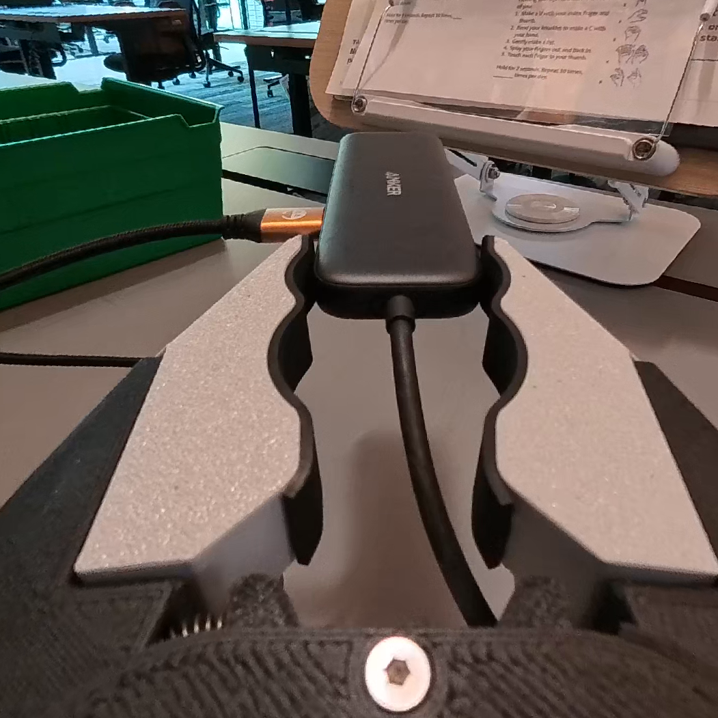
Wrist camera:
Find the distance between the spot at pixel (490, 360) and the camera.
Along the camera's viewing axis, the spot at pixel (490, 360) is 11 centimeters out.

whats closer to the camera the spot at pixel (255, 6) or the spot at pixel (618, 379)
Between the spot at pixel (255, 6) and the spot at pixel (618, 379), the one that comes first in depth is the spot at pixel (618, 379).

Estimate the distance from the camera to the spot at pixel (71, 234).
From the lens, the spot at pixel (71, 234) is about 36 centimeters away.

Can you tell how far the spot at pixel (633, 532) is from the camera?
The estimated depth of the spot at pixel (633, 532) from the camera is 7 centimeters.

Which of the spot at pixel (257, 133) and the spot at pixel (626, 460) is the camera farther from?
Of the spot at pixel (257, 133) and the spot at pixel (626, 460), the one sitting further away is the spot at pixel (257, 133).

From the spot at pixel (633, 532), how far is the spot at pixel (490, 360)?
Going straight from the spot at pixel (633, 532) to the spot at pixel (490, 360) covers 5 centimeters.

